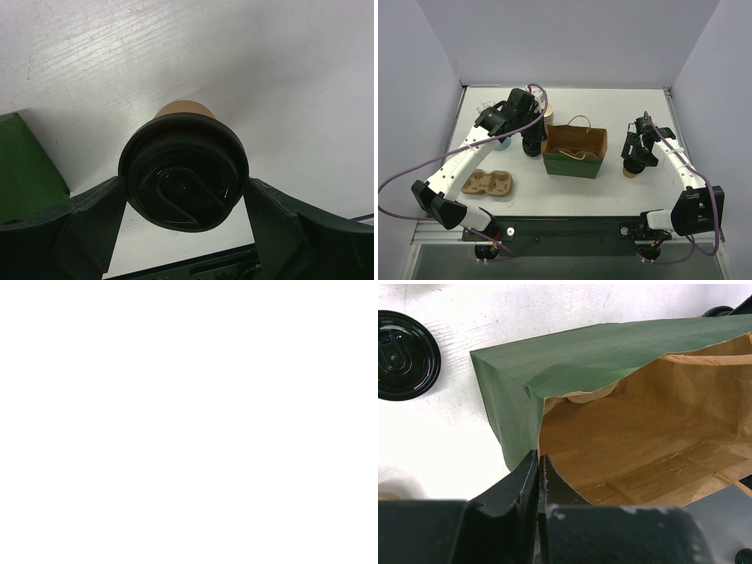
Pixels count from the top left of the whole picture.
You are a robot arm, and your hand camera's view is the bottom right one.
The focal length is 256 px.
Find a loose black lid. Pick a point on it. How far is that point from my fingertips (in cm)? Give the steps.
Where the fingertips would meet: pixel (539, 457), depth ≈ 14.9 cm
Loose black lid: pixel (391, 355), depth ≈ 26.8 cm
Forward = object depth − fingertip depth = 26.8 − 14.9 = 11.9 cm
Right of the fingertips ≈ -16.2 cm
Down from the fingertips ≈ -9.5 cm
Distance = √(forward² + right² + down²) = √(11.9² + (-16.2)² + (-9.5)²) = 22.2 cm
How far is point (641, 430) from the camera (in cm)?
29.3
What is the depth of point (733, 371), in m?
0.242
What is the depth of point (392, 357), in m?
0.269
